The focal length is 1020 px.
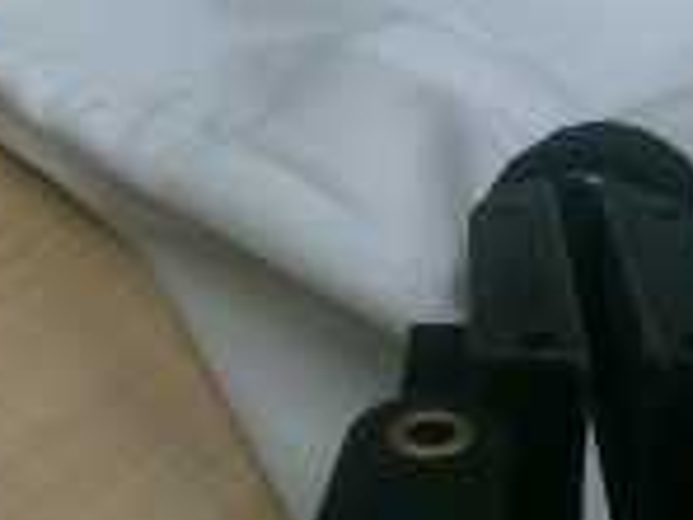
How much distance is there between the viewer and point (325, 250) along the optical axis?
0.155m

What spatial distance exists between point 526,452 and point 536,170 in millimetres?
64

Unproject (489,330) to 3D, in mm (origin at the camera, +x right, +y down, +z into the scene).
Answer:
(11, 5, 79)

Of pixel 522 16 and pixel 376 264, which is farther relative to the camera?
pixel 522 16

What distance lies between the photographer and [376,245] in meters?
0.153

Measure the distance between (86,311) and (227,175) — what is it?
3.5 cm

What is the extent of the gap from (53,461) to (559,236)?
0.096 m

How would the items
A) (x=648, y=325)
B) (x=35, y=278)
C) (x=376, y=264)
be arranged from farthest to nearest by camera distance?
(x=35, y=278), (x=376, y=264), (x=648, y=325)

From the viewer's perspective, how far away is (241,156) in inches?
6.70

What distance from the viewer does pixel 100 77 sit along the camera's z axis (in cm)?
19.9

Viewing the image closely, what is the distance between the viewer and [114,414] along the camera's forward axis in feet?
0.547

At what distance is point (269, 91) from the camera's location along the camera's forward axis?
0.185 meters

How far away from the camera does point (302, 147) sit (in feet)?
0.556

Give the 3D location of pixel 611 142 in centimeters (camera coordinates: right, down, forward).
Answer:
(3.7, -1.6, 13.6)

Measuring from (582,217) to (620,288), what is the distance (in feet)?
0.078

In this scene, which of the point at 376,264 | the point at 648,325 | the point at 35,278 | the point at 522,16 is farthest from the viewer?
the point at 522,16

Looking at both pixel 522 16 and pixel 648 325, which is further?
pixel 522 16

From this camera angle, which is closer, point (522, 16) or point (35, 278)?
point (35, 278)

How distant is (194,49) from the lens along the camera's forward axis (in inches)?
7.98

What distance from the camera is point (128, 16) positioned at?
0.210 m

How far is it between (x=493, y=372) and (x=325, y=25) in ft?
0.445

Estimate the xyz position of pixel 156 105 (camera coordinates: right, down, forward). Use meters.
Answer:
(-0.034, -0.029, 0.192)
